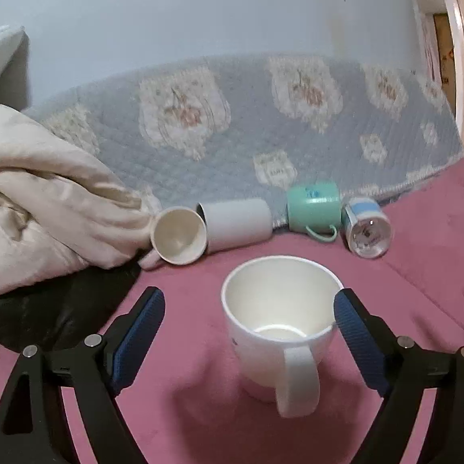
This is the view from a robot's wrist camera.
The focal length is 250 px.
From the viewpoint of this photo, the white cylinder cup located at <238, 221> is 36.9 centimetres away.
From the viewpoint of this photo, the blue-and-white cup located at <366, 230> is 35.5 centimetres away.
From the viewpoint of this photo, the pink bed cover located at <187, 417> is 15.1 centimetres away.
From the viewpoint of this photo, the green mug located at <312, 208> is 39.3 centimetres away.
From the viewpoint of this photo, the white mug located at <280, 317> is 16.9 centimetres away.
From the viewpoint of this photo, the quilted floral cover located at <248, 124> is 49.2 centimetres away.
